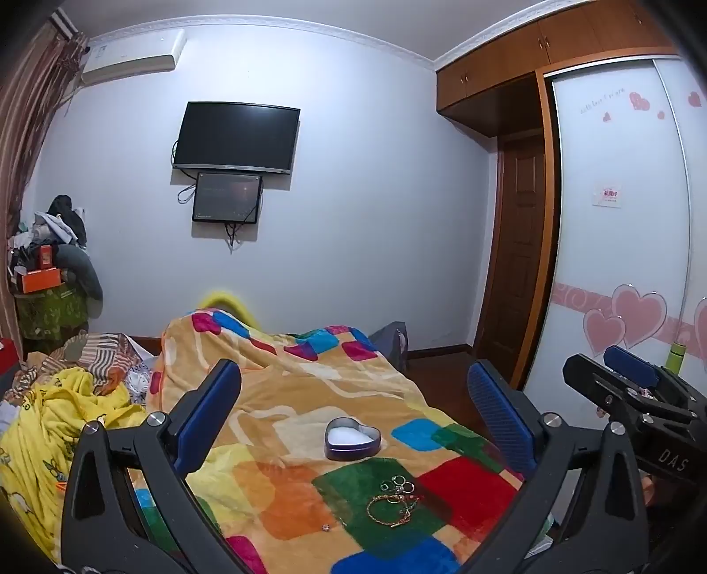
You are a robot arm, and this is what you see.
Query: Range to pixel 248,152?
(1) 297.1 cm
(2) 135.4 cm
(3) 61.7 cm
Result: (2) 135.4 cm
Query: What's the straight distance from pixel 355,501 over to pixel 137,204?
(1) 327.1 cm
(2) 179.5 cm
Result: (2) 179.5 cm
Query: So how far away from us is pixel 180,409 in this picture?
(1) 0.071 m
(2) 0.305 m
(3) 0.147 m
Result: (1) 0.071 m
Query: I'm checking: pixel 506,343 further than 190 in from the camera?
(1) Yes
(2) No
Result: (2) No
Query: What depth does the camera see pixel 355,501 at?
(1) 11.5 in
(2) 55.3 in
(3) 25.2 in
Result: (1) 11.5 in
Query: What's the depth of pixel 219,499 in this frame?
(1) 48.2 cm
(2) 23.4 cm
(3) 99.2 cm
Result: (2) 23.4 cm
